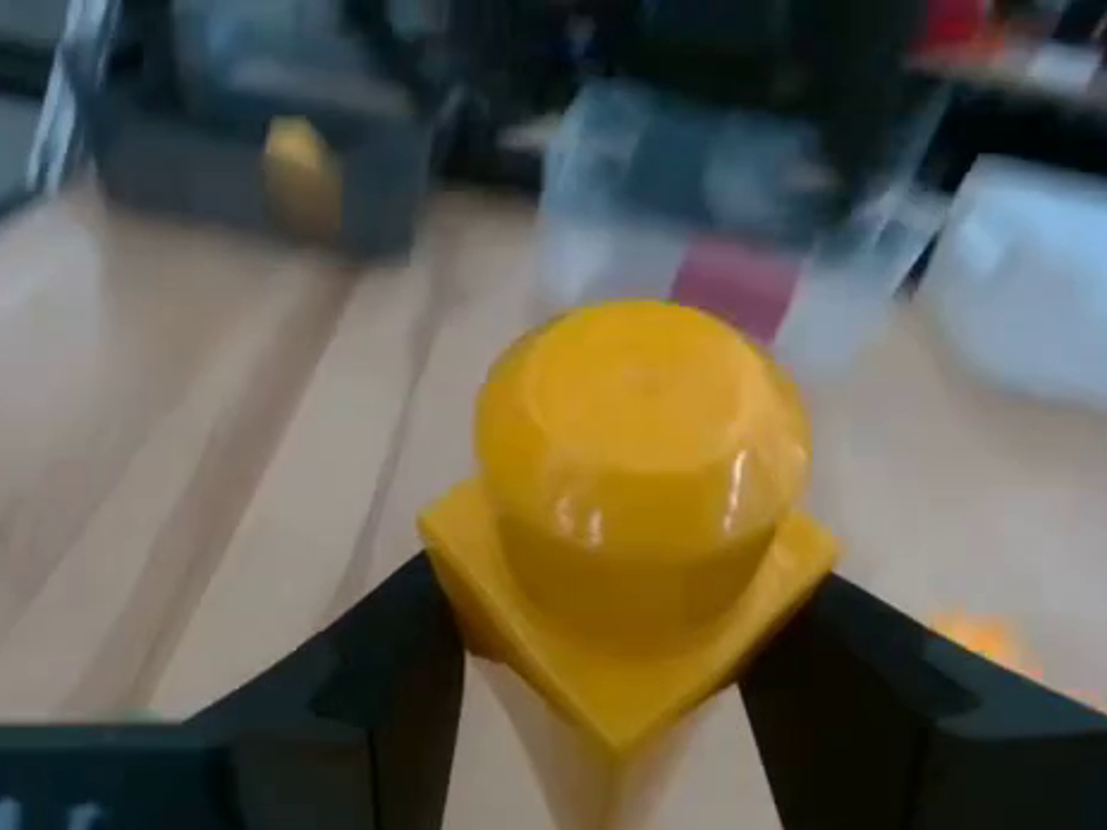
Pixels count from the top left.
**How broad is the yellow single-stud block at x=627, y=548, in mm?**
About 38 mm.

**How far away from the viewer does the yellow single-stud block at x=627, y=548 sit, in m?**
About 0.06 m.

